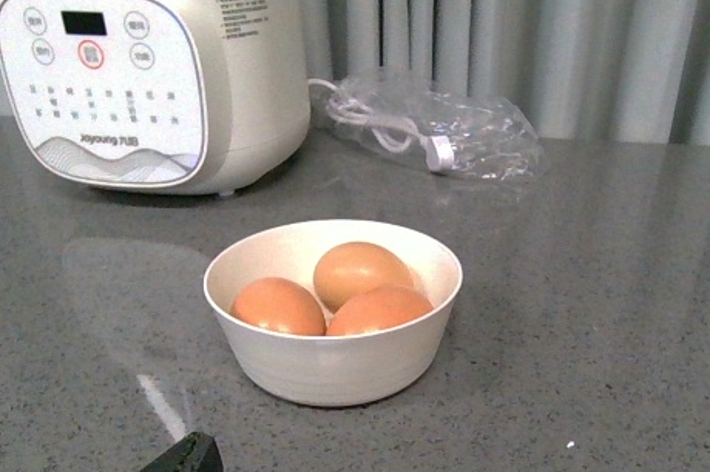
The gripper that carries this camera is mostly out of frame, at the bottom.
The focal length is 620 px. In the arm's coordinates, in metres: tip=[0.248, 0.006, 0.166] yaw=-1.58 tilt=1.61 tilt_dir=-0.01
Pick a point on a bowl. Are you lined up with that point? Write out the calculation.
Bowl: pixel (351, 369)
Spot straight below the gripper: below the image
Gap right in the image ≈ -0.033 m
Gap up in the image ≈ 0.133 m
Image right, in the arm's axes = (cos(yaw), sin(yaw)) = (cos(-1.58), sin(-1.58)) = (-0.009, -1.000)
Image up, in the arm's axes = (-sin(yaw), cos(yaw)) = (1.000, -0.009)
Move = gap right * image right + gap up * image up = -0.033 * (-0.009, -1.000) + 0.133 * (1.000, -0.009) = (0.133, 0.032) m
Target = tip + move = (0.248, 0.006) + (0.133, 0.032) = (0.381, 0.038) m
Length of the move = sqrt(0.133^2 + 0.032^2) = 0.137 m
Lined up (within 0.02 m)? 0.137 >= 0.02, so no
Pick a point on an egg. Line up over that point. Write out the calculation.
Egg: pixel (272, 303)
Spot straight below the gripper: below the image
Gap right in the image ≈ -0.069 m
Gap up in the image ≈ 0.161 m
Image right, in the arm's axes = (cos(yaw), sin(yaw)) = (cos(-1.58), sin(-1.58)) = (-0.009, -1.000)
Image up, in the arm's axes = (-sin(yaw), cos(yaw)) = (1.000, -0.009)
Move = gap right * image right + gap up * image up = -0.069 * (-0.009, -1.000) + 0.161 * (1.000, -0.009) = (0.162, 0.068) m
Target = tip + move = (0.248, 0.006) + (0.162, 0.068) = (0.410, 0.074) m
Length of the move = sqrt(0.162^2 + 0.068^2) = 0.176 m
Lined up to begin with (within 0.02 m)? 0.176 >= 0.02, so no
